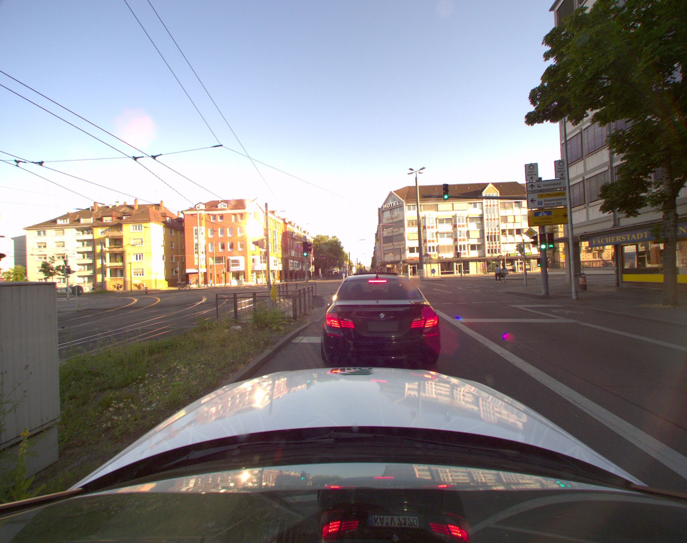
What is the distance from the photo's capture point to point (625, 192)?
10.5 m

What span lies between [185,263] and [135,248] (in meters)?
11.3

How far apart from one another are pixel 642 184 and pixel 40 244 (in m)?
96.7

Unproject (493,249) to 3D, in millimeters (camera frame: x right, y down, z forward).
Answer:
(32291, -4564, 57289)

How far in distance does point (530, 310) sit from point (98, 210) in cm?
9074

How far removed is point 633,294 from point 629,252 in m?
4.43

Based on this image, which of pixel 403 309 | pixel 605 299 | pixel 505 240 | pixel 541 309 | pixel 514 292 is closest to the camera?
pixel 403 309

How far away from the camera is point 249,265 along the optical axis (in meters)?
58.0

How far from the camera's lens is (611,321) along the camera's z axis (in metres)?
7.08

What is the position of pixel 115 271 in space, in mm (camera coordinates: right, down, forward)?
(-53416, 363, 59024)

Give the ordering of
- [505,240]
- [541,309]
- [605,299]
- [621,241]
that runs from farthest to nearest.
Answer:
[505,240]
[621,241]
[605,299]
[541,309]

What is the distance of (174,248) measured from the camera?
6440 centimetres

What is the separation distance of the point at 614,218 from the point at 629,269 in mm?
2903

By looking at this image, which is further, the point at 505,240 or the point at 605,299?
the point at 505,240

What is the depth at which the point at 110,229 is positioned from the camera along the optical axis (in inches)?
2329

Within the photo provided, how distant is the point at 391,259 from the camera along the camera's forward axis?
5931 cm

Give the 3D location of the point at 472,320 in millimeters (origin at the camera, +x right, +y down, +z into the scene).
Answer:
(3581, 1452, 7413)

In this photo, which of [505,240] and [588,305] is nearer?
[588,305]

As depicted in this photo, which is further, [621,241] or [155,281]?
[155,281]

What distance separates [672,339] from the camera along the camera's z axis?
5247 mm

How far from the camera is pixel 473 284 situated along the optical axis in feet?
72.9

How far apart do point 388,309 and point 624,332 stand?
634 cm

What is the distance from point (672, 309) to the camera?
7.81 metres
